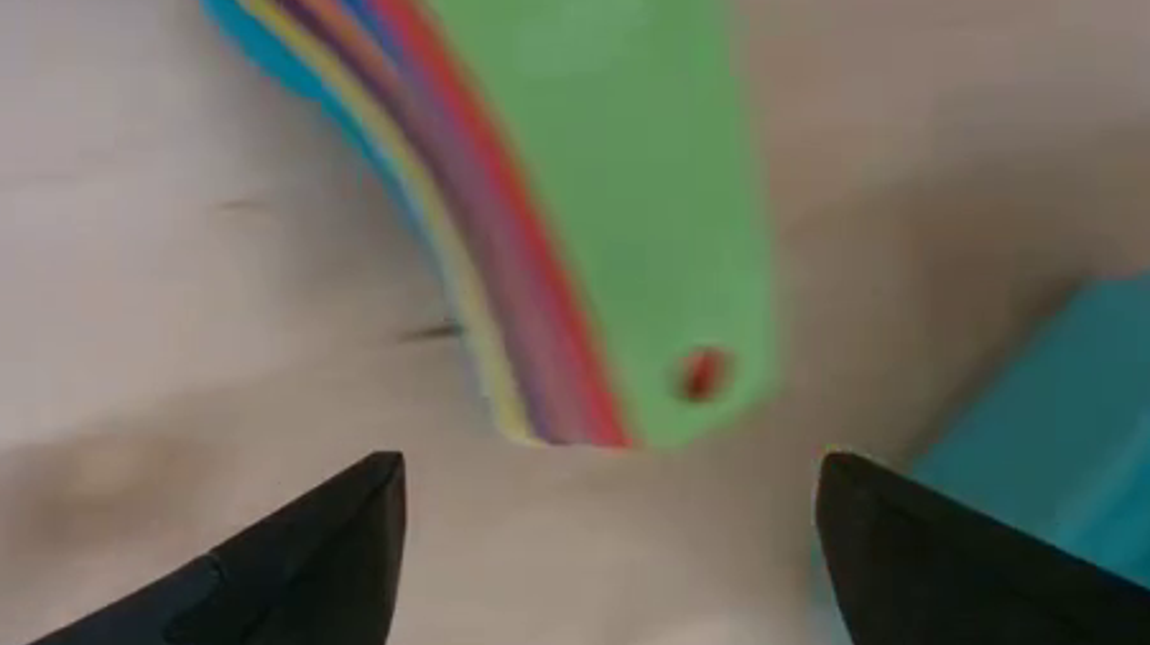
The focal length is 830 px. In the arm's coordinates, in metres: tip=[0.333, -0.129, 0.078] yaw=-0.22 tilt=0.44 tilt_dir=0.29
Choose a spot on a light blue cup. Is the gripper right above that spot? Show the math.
Light blue cup: pixel (1146, 444)
Going straight down, the gripper lands at: (526, 434)
Offset right in the image ~ 0.143 m
Offset up in the image ~ -0.014 m
Image right, in the arm's axes = (cos(yaw), sin(yaw)) = (cos(-0.22), sin(-0.22)) = (0.976, -0.218)
Image up, in the arm's axes = (-sin(yaw), cos(yaw)) = (0.218, 0.976)
Move = offset right * image right + offset up * image up = 0.143 * (0.976, -0.218) + (-0.014) * (0.218, 0.976) = (0.137, -0.045) m
Target = tip + move = (0.333, -0.129) + (0.137, -0.045) = (0.470, -0.174) m
Distance to move = sqrt(0.137**2 + (-0.045)**2) = 0.144 m
Lined up (within 0.02 m)? 0.144 >= 0.02, so no
